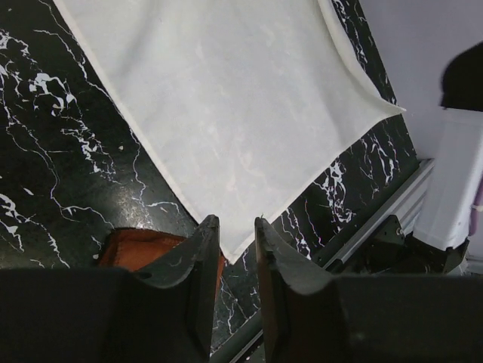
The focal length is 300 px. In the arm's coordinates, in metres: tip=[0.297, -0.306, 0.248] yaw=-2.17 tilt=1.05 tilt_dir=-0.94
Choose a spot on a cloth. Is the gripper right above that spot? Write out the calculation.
Cloth: at (242, 94)
Going straight down, the gripper lands at: (141, 214)
Offset right in the image: about 0.134 m
Offset up in the image: about 0.175 m
Image right, in the arm's axes = (cos(yaw), sin(yaw)) = (cos(-2.17), sin(-2.17)) = (-0.564, -0.826)
Image up, in the arm's axes = (-sin(yaw), cos(yaw)) = (0.826, -0.564)
Move = offset right * image right + offset up * image up = 0.134 * (-0.564, -0.826) + 0.175 * (0.826, -0.564) = (0.069, -0.209) m
New position = tip + move = (0.297, -0.306) + (0.069, -0.209) = (0.366, -0.515) m
Distance to move = sqrt(0.069^2 + (-0.209)^2) = 0.220 m
Lined up (within 0.02 m)? 0.220 >= 0.02, so no
